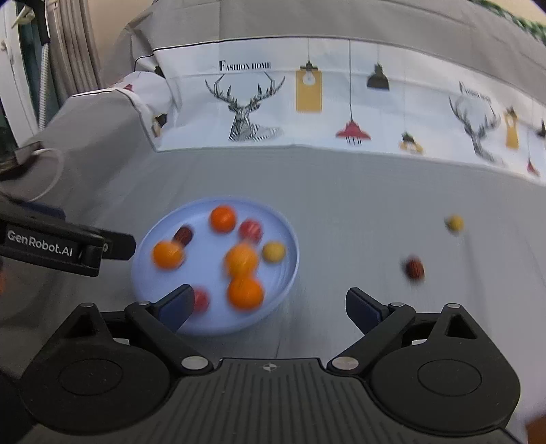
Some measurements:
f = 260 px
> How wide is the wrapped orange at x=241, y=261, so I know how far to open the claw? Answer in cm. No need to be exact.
4 cm
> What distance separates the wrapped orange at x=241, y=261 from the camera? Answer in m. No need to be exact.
0.27 m
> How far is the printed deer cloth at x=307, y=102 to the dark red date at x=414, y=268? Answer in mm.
440 mm
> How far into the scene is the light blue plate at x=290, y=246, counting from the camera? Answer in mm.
298 mm
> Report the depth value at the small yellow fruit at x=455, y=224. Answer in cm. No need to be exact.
32 cm
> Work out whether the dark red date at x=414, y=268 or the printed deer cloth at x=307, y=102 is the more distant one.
the printed deer cloth
